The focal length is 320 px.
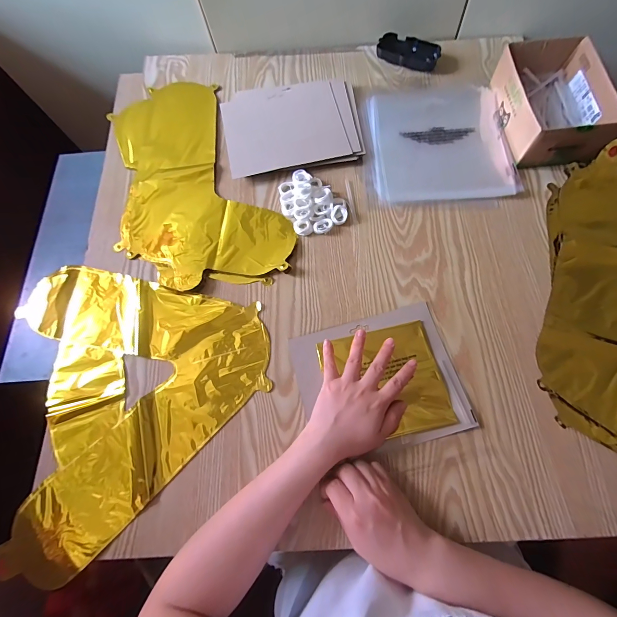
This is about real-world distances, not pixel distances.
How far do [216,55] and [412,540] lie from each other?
82.7 cm

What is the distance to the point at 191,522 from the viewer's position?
14.46 inches

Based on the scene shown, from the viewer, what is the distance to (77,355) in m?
0.45

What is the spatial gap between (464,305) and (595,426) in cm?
20.2

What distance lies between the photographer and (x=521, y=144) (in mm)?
468

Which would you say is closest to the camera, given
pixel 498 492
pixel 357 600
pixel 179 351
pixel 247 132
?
pixel 357 600

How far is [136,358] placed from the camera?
0.44 meters

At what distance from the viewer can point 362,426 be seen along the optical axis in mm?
347

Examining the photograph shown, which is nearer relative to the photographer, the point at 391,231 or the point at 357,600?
the point at 357,600

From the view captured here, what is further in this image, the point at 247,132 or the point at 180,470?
the point at 247,132

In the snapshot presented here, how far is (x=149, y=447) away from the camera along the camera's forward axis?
0.39 meters

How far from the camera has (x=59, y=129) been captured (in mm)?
899

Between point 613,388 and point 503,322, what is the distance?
0.14 meters

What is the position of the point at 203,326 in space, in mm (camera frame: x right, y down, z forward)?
(-142, 24, 443)

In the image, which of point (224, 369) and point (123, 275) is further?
point (123, 275)

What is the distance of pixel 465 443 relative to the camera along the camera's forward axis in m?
0.37

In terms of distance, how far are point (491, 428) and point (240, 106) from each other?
63.1 centimetres

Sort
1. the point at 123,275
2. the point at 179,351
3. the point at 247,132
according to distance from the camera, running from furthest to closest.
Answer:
the point at 247,132 > the point at 123,275 > the point at 179,351

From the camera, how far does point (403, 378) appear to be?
0.38 meters

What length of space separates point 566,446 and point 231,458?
392 millimetres

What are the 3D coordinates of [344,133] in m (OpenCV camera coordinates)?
(0.060, -0.288, 0.525)

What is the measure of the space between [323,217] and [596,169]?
42.3cm

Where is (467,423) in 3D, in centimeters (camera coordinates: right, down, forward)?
(18.9, 13.7, 37.1)
